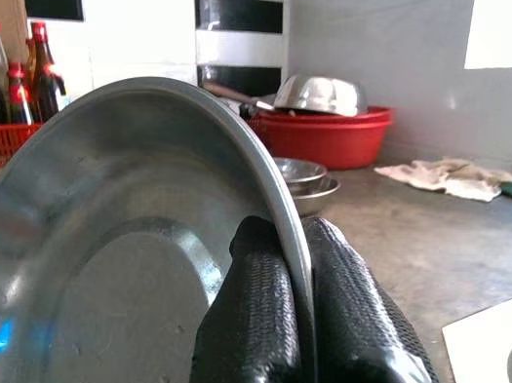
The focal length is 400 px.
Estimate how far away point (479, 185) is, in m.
0.65
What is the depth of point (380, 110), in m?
0.90
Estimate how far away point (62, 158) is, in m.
0.16
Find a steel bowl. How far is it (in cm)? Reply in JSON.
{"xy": [322, 95], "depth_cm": 79.9}
